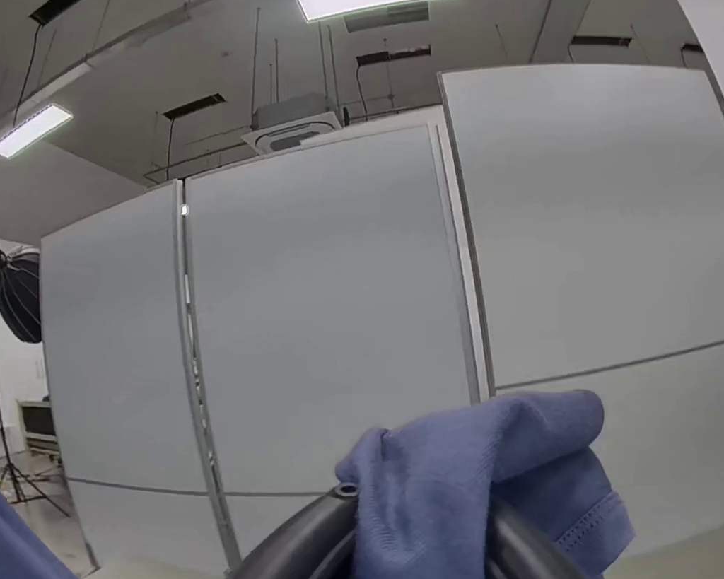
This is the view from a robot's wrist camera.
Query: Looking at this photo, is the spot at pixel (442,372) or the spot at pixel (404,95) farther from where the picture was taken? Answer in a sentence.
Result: The spot at pixel (404,95) is further away.
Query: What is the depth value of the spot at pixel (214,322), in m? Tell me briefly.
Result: Roughly 1.40 metres.
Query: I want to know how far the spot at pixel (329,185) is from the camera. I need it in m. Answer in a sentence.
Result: The camera is 1.36 metres from the spot at pixel (329,185).
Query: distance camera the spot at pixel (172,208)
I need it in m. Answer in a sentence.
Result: The camera is 1.47 metres from the spot at pixel (172,208).
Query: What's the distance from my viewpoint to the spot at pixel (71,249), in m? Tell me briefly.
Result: About 1.59 metres.
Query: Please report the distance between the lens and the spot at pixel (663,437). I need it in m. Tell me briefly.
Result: Roughly 1.04 metres.
